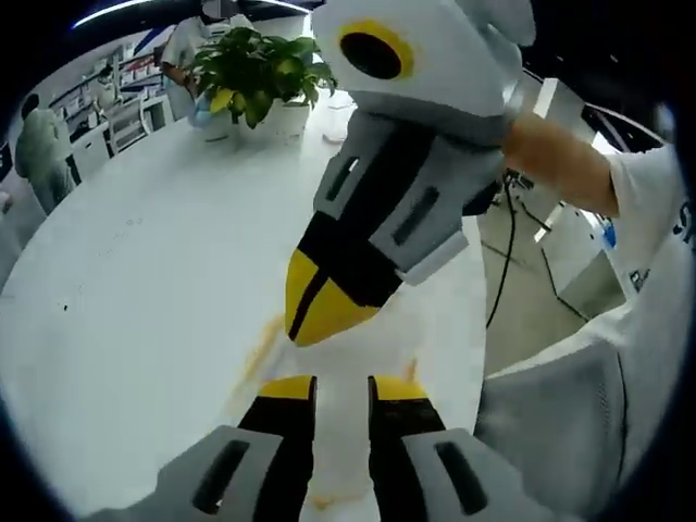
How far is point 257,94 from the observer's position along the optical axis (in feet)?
1.16

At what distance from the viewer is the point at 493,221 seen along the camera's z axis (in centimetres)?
204.9

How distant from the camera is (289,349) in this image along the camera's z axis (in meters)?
0.22

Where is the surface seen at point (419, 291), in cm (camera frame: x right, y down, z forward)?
(9.8, 3.0, 29.4)

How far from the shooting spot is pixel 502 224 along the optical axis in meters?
2.06

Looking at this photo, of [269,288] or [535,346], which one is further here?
[535,346]

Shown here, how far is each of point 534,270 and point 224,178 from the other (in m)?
2.51

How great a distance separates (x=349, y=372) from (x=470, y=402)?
0.493ft

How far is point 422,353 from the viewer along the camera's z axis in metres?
0.24

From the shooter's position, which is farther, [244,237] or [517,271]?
[517,271]

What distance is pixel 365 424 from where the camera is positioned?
0.598ft

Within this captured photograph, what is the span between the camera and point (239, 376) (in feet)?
0.62

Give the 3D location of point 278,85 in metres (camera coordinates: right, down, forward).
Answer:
(-0.144, -0.398, 0.366)

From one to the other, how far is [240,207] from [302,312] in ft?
0.97

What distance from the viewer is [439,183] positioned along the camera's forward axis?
8.0 centimetres

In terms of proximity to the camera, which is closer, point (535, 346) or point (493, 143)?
point (493, 143)

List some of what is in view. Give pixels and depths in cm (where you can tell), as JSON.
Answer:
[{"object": "white table", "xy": [129, 283]}, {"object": "container", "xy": [326, 436], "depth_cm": 16.9}, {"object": "potted plant", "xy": [261, 71]}]

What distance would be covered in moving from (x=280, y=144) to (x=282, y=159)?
0.08m
